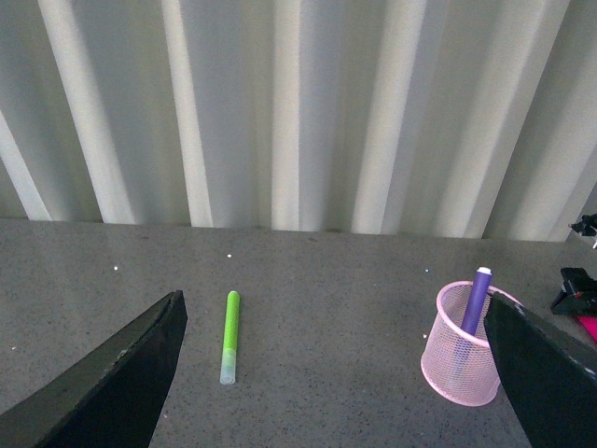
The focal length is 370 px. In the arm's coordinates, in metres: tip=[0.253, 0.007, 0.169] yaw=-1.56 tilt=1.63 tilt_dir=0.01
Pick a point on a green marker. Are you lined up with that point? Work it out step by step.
Green marker: at (230, 329)
Going straight down, the gripper lands: below the image
Gap right in the image ≈ -0.081 m
Gap up in the image ≈ 0.266 m
Image right, in the arm's axes = (cos(yaw), sin(yaw)) = (cos(-1.56), sin(-1.56)) = (0.011, -1.000)
Image up, in the arm's axes = (-sin(yaw), cos(yaw)) = (1.000, 0.011)
Move = gap right × image right + gap up × image up = -0.081 × (0.011, -1.000) + 0.266 × (1.000, 0.011) = (0.265, 0.084) m
Target = tip + move = (0.253, 0.007) + (0.265, 0.084) = (0.518, 0.091) m
Distance to move = √(0.265² + 0.084²) = 0.278 m
Lined up (within 0.02 m)? 0.278 ≥ 0.02, so no
